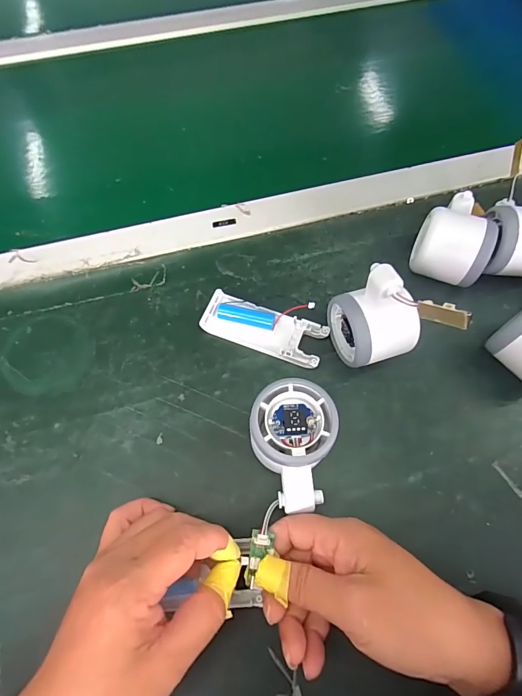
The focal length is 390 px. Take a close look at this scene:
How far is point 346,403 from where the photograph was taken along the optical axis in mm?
322

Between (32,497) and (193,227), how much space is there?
0.27 meters

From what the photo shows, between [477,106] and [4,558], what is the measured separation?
0.93m

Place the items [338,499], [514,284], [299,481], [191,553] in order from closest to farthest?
1. [191,553]
2. [299,481]
3. [338,499]
4. [514,284]

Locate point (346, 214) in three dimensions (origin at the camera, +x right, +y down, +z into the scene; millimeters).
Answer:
(87, -136, 398)

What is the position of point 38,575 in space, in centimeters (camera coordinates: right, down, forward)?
(-15.1, 15.5, 26.6)

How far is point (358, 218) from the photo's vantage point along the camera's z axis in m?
0.40

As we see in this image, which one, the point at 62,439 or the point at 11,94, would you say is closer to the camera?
the point at 62,439

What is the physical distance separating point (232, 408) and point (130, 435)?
8.3 centimetres

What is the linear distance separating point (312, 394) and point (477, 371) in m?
0.16

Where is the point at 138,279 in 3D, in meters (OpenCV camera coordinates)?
(-0.114, -0.064, 0.364)

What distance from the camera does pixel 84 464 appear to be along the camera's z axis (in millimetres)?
297

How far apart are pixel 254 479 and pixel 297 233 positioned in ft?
0.77

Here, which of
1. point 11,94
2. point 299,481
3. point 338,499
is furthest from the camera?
point 11,94

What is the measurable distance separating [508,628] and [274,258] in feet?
1.02

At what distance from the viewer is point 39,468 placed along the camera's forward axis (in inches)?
11.63

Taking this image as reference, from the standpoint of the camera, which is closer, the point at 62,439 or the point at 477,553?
the point at 477,553

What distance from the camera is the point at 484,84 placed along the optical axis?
0.69m

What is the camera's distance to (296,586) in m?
0.22

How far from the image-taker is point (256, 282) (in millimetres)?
366

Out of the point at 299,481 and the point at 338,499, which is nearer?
the point at 299,481

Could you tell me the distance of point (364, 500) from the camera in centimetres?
28.7

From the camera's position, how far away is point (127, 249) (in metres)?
0.38
